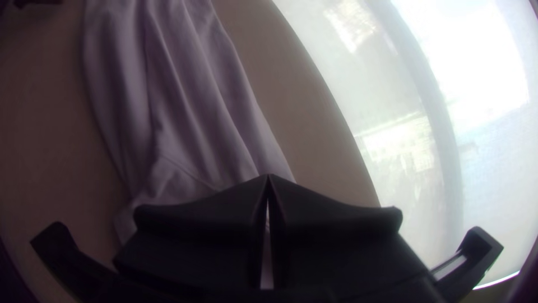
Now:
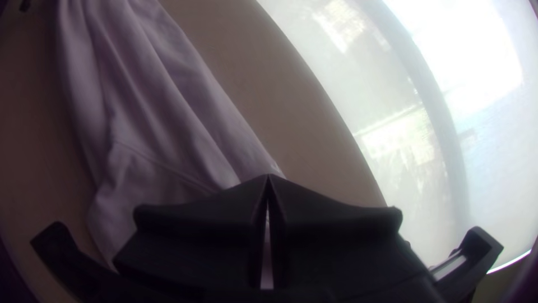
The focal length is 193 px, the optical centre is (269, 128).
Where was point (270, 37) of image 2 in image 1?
[280, 35]
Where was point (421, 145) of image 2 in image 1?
[421, 152]
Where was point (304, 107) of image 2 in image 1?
[309, 108]
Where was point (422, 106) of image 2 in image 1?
[424, 113]
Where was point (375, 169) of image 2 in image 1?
[374, 172]
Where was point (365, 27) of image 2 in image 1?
[374, 28]
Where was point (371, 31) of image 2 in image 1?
[380, 34]
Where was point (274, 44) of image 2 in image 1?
[283, 42]
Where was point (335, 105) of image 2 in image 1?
[340, 107]
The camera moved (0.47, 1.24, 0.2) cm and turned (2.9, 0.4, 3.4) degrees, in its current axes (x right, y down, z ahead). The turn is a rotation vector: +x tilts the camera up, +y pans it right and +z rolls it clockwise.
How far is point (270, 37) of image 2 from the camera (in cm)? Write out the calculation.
In image 1: (280, 35)
Lens distortion: too large to triangulate
Estimated depth ~ 30.0 cm
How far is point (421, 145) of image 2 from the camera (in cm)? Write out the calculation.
In image 1: (421, 152)
Lens distortion: too large to triangulate
Estimated depth ~ 34.4 cm
